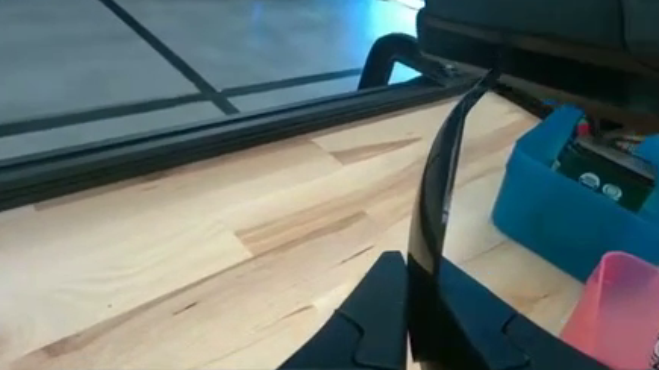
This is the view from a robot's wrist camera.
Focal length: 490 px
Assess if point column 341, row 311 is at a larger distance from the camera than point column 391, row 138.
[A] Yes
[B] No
[B] No

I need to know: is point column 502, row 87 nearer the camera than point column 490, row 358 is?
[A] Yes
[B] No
[B] No

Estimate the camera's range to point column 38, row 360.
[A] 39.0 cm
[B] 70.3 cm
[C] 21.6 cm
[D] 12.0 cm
[C] 21.6 cm

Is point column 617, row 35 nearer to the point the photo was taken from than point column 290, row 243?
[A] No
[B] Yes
[B] Yes

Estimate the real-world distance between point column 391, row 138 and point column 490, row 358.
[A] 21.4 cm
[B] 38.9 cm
[B] 38.9 cm

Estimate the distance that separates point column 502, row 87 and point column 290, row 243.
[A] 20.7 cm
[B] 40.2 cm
[B] 40.2 cm

